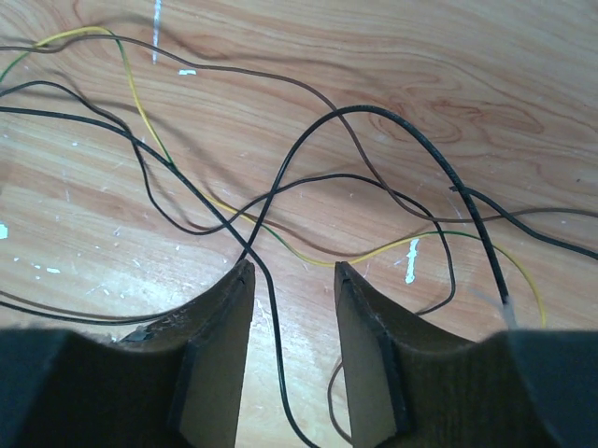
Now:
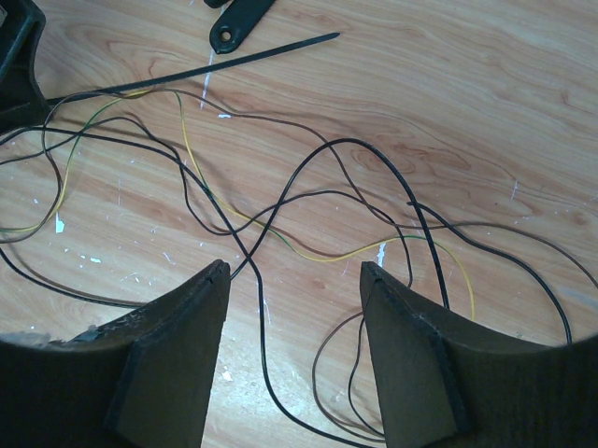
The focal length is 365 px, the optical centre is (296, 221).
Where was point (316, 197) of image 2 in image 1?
[322, 182]
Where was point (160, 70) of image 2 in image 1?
[88, 7]
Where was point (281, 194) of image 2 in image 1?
[275, 179]
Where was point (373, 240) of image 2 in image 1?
[400, 235]
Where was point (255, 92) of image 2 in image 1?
[227, 33]
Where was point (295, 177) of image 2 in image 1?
[293, 156]
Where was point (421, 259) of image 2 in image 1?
[467, 259]
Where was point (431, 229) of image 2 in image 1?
[482, 219]
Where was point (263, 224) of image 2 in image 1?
[255, 219]
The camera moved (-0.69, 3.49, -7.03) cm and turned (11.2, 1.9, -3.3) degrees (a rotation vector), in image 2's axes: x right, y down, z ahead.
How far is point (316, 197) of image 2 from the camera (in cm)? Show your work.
In image 1: (322, 182)
Lens distortion: small
Corrected for the turn = (322, 182) rotated by (-11.2, -1.9, 3.3) degrees = (310, 255)
Disparity in y = 255 - 197 = 58 px
Pixels from centre = 255 - 221 = 34 px
Depth = (focal length · move down - pixels from centre · move ahead) / disparity = (365 · 3.49 - 34 · (-7.03)) / 58 = (1273.85 - (-239.02)) / 58 = 1512.87 / 58 = 26.1 cm
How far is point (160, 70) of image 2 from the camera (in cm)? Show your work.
In image 1: (88, 7)
Lens distortion: small
Corrected for the turn = (88, 7) rotated by (-11.2, -1.9, 3.3) degrees = (101, 80)
Disparity in x = 101 - 160 = -59 px
Pixels from centre = 101 - 296 = -195 px
Depth = (focal length · move right - pixels from centre · move ahead) / disparity = (365 · (-0.69) - (-195) · (-7.03)) / (-59) = (-251.85 - 1370.85) / (-59) = -1622.7 / (-59) = 27.5 cm
